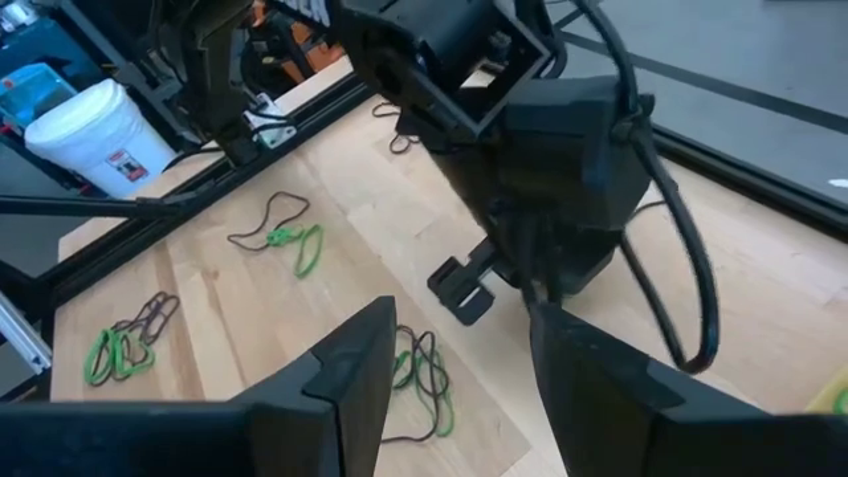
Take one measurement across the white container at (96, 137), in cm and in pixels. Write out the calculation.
Physical span ≈ 40.8 cm
Opposite edges: (69, 169), (141, 113)
Span in the image = √((141 - 69)² + (169 - 113)²) = 91 px
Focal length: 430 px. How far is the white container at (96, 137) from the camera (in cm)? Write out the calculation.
Distance from the camera = focal length × physical span / span in the image = 430 × 40.8 / 91 = 192.8 cm
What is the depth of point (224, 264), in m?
0.570
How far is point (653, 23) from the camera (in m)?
2.100
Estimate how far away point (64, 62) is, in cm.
206.0
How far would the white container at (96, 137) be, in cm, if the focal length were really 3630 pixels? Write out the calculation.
Distance from the camera = focal length × physical span / span in the image = 3630 × 40.8 / 91 = 1627.5 cm
